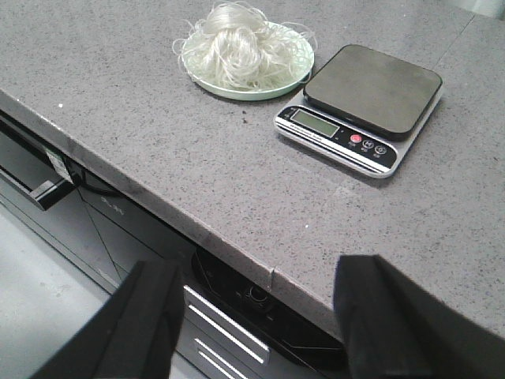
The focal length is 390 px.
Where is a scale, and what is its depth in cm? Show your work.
Pixel: (360, 114)
Endpoints: (310, 79), (418, 133)
Span in pixels = sqrt((418 - 310)**2 + (133 - 79)**2) = 121 px
Physical span ~ 14.1 cm
Distance = focal length * physical span / span in pixels = 390 * 14.1 / 121 = 45.4 cm
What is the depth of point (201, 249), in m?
0.43
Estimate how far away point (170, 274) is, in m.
0.10
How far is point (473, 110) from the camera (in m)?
0.51
